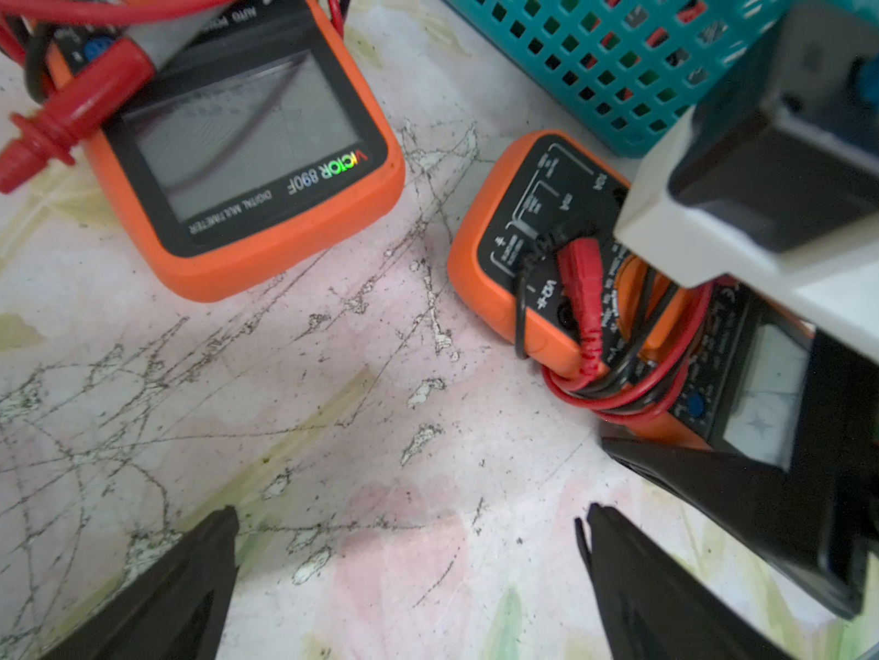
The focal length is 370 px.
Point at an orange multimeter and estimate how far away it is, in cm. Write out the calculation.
Pixel: (246, 161)
Edge pixels: (120, 218), (362, 79)
Size in pixels = sqrt((362 - 120)^2 + (218 - 79)^2) = 279 px
True size ≈ 7.8 cm
Depth = focal length * true size / size in pixels = 370 * 7.8 / 279 = 10.3 cm
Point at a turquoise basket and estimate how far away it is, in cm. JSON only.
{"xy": [627, 60], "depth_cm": 15.5}
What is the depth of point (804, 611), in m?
0.20
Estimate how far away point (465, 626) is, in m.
0.15
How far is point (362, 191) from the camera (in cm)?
11.0
